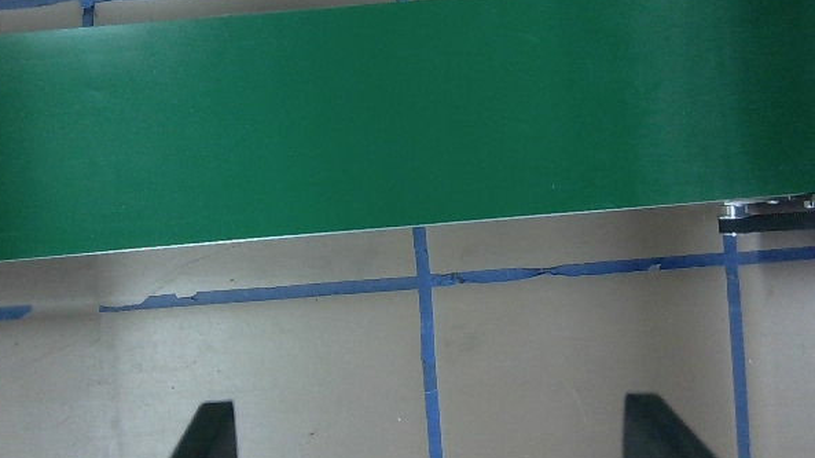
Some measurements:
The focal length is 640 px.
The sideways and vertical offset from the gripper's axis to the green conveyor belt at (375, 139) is 14 mm to the left and 61 mm up.
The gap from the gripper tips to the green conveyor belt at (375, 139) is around 271 mm.
